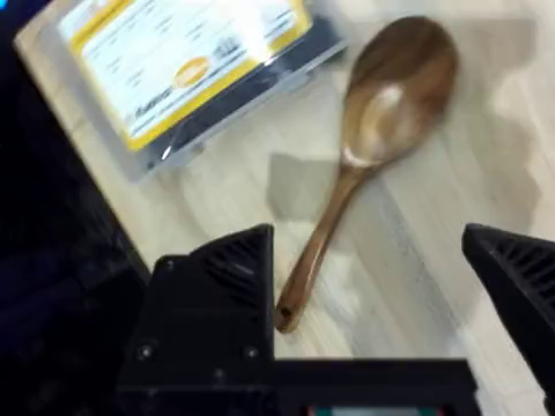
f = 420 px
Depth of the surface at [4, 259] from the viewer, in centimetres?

107.4 centimetres

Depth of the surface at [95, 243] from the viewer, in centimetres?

149.3 centimetres

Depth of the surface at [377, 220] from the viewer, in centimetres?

32.9 centimetres

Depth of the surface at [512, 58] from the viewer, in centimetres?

28.5 centimetres

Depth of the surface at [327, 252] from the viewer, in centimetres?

34.4 centimetres

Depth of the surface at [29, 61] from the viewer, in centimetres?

37.6 centimetres

